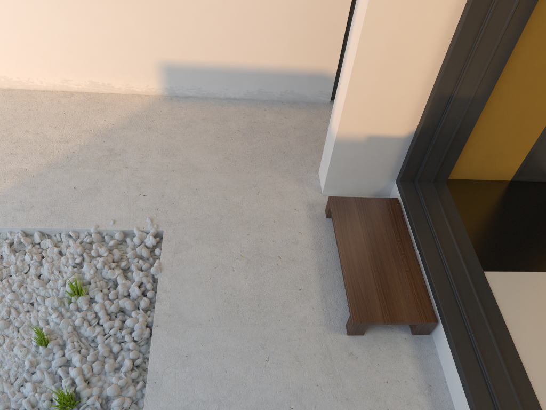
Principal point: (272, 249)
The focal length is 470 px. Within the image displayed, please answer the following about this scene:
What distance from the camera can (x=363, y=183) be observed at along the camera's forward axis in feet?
7.83

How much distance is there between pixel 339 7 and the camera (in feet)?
8.22

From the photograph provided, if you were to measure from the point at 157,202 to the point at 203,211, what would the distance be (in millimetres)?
234

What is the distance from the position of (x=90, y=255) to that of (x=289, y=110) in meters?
1.48

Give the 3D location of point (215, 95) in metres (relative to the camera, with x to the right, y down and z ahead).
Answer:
(-0.35, -0.94, 2.87)

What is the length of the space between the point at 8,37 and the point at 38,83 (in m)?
0.28

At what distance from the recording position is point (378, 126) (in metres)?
2.12

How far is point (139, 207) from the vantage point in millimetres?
2259

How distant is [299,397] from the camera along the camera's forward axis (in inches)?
68.3

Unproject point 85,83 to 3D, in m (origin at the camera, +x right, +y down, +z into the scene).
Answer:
(-1.10, -0.97, 2.75)

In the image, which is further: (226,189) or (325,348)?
(226,189)

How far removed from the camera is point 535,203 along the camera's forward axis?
234 centimetres

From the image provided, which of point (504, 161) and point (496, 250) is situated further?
point (504, 161)

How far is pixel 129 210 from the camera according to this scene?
2.24 metres

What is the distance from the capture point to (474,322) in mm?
1839

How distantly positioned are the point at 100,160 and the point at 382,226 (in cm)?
147

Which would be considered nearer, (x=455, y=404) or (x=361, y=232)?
(x=455, y=404)

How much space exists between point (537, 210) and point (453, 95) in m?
0.79

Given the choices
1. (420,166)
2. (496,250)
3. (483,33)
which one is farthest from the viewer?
(420,166)

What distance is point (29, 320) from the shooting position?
1856 millimetres

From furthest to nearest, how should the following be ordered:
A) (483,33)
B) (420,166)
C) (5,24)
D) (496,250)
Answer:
1. (5,24)
2. (420,166)
3. (496,250)
4. (483,33)

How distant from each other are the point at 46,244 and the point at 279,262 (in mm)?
1048

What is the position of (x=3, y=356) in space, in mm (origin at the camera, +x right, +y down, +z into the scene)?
(-998, 398, 1747)
